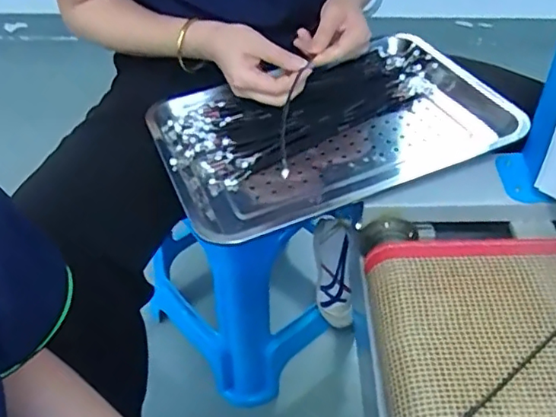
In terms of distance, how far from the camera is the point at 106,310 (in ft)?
2.111

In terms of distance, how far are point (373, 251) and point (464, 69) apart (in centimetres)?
31.9

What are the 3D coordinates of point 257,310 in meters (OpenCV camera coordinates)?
(-0.036, 0.181, 1.031)

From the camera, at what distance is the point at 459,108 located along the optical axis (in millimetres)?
715

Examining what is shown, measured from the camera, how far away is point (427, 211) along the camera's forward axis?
62.0 centimetres

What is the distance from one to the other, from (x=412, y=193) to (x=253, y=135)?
210 mm

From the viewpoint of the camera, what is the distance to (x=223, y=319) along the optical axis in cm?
102.1

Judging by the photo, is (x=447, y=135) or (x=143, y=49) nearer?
(x=447, y=135)

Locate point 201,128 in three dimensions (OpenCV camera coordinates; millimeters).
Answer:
(-92, -96, 699)

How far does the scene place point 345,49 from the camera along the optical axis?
2.395 ft

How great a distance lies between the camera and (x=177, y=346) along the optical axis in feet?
3.967

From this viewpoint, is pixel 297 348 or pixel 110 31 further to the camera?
pixel 297 348

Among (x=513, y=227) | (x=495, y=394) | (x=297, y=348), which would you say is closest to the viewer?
(x=495, y=394)

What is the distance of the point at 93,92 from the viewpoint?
2.295m

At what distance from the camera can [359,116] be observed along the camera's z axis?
2.368ft

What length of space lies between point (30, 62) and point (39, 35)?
0.111 meters

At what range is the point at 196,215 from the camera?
607mm

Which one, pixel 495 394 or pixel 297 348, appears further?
pixel 297 348

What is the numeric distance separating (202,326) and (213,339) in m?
0.032

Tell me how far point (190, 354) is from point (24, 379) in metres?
0.800

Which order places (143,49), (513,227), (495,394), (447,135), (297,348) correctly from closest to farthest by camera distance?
(495,394) < (513,227) < (447,135) < (143,49) < (297,348)

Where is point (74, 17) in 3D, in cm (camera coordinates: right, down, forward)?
(-27.5, -25.7, 78.4)

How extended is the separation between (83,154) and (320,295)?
527 millimetres
